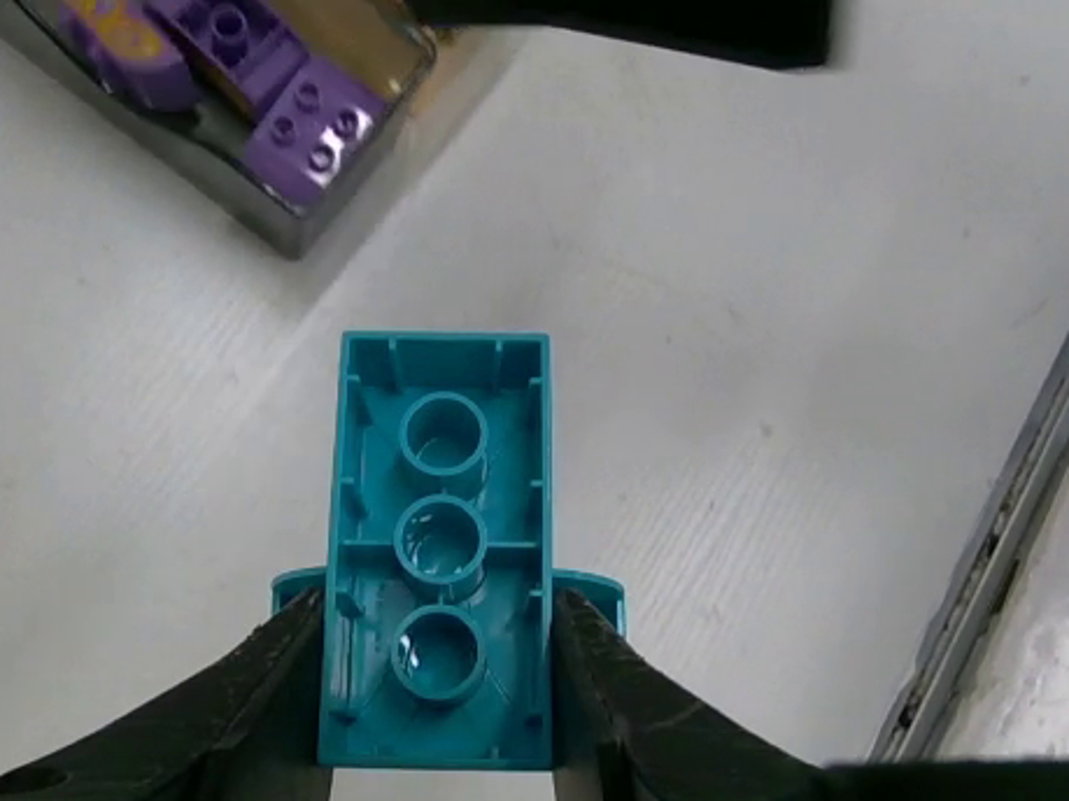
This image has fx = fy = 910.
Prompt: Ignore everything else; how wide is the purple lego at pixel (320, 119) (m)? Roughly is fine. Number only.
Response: 0.03

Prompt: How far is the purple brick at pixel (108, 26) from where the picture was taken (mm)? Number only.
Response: 317

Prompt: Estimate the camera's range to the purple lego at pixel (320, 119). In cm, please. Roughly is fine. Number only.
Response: 33

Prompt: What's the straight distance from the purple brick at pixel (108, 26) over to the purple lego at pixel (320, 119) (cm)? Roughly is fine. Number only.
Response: 8

